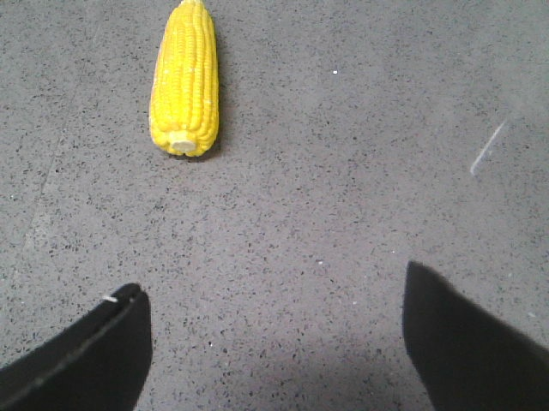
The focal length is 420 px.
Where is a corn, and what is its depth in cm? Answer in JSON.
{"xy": [184, 79], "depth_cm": 31.7}
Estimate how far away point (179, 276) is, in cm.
27.9
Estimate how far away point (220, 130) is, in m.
0.35
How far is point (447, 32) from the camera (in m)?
0.45
